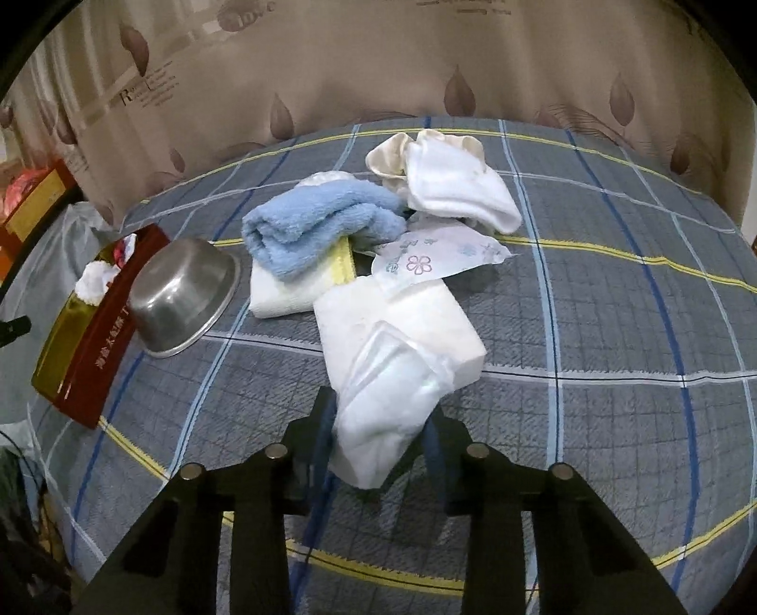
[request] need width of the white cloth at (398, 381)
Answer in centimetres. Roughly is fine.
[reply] About 3 centimetres.
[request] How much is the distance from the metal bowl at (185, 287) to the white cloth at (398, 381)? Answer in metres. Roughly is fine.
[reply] About 0.18 metres.
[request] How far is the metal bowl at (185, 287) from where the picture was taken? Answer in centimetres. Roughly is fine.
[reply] About 19 centimetres.
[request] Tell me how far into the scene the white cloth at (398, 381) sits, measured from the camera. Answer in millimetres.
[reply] About 93 millimetres.
